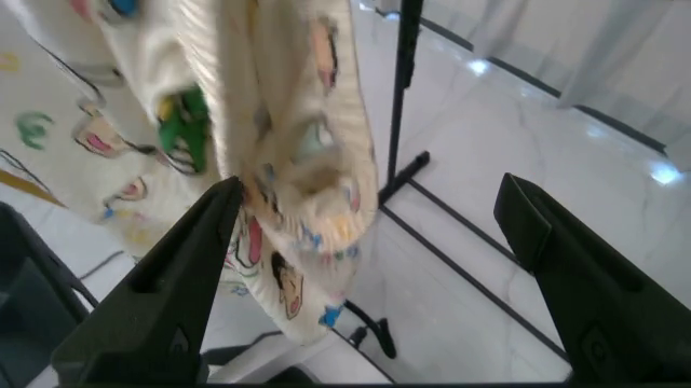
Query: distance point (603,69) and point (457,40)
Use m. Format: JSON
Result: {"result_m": 0.59}
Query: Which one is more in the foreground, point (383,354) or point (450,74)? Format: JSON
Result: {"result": "point (383,354)"}
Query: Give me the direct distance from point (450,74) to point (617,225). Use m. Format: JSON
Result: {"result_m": 0.83}
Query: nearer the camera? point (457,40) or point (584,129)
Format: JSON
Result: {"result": "point (584,129)"}
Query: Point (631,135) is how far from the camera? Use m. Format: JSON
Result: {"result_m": 1.24}
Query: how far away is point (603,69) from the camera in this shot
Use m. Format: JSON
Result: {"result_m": 1.19}
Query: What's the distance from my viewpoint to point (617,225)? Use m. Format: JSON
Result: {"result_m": 1.08}
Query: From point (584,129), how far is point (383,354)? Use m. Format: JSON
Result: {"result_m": 1.09}
